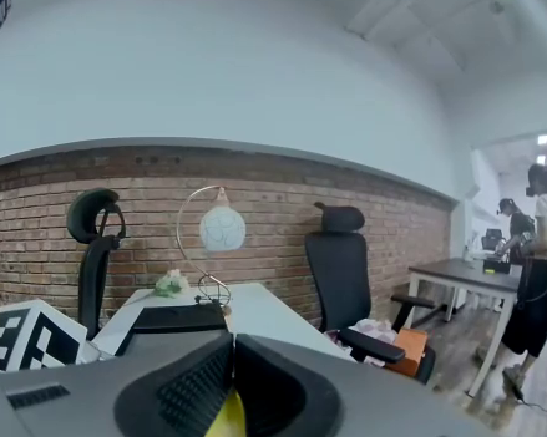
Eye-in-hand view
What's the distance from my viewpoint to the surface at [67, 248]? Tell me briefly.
The camera is 57.3 centimeters from the surface at [67, 248].
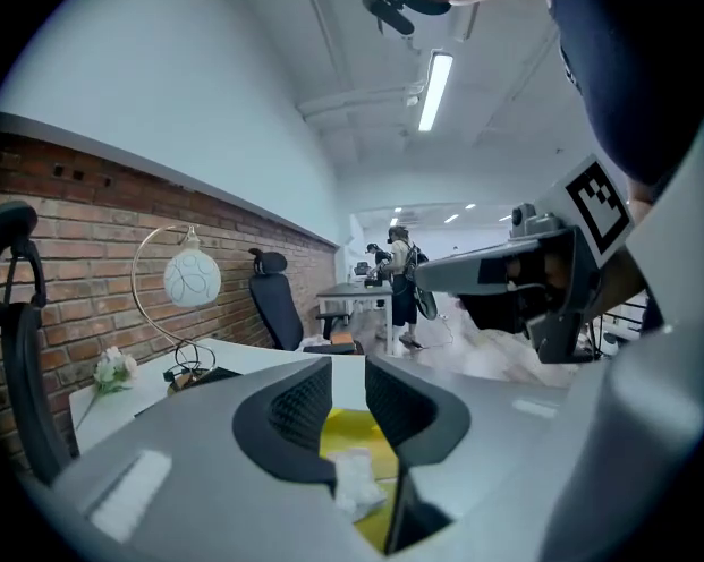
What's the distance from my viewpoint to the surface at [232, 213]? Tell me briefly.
The camera is 84.0 centimeters from the surface at [232, 213].
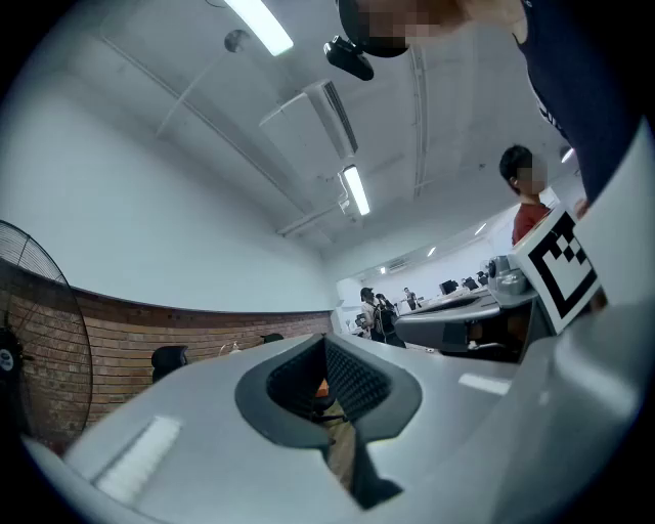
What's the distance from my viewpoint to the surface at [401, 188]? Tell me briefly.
The camera is 316.3 centimeters from the surface at [401, 188].
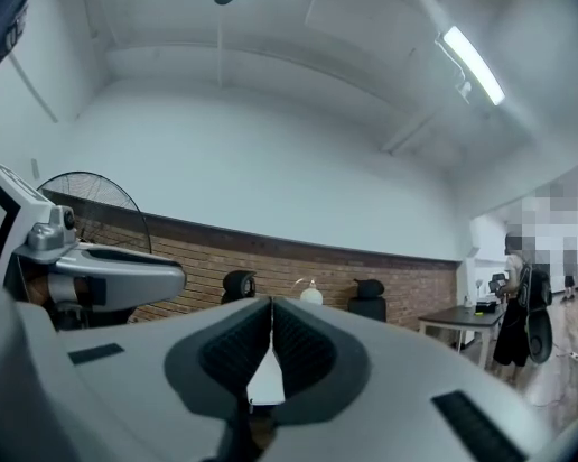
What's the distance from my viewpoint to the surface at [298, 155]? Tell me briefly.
The camera is 151.2 centimeters from the surface at [298, 155].
